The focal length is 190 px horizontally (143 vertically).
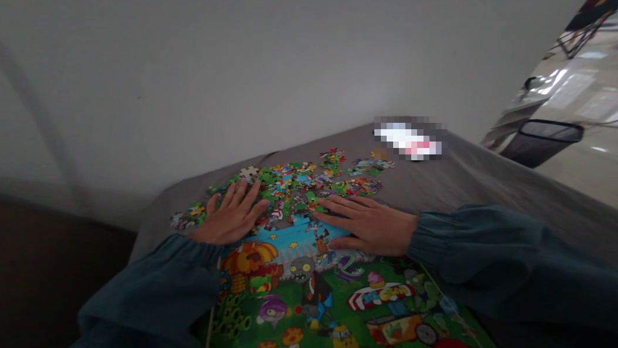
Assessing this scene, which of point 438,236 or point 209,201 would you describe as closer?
point 438,236

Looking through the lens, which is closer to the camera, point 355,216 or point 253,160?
point 355,216

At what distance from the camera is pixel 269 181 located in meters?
0.410

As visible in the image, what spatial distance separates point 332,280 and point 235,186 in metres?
0.279

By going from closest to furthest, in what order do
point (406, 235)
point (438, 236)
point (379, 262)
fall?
point (438, 236) → point (406, 235) → point (379, 262)

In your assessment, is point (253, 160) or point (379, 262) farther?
point (253, 160)

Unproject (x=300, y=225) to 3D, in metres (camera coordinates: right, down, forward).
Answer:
(-0.014, 0.114, 0.319)

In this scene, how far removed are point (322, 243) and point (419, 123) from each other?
444mm

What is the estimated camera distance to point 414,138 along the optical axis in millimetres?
404

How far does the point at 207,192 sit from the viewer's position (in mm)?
417

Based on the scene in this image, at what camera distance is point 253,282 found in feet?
0.875

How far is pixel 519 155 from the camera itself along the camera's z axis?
1.024m

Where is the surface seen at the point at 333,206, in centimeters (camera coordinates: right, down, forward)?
(4.2, 7.1, 31.3)

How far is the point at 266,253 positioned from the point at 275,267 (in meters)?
0.028

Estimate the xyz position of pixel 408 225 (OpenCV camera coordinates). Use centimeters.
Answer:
(11.7, 8.0, 22.0)

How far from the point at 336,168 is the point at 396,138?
0.580 feet

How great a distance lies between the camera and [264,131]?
0.490 metres

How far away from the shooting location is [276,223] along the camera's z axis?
0.334 meters

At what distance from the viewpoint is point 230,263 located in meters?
0.293

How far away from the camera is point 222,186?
1.389 feet

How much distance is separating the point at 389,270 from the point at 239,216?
0.238m

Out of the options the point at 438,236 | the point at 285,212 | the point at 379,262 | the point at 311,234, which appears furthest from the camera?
the point at 285,212

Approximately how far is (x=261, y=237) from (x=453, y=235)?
263 millimetres
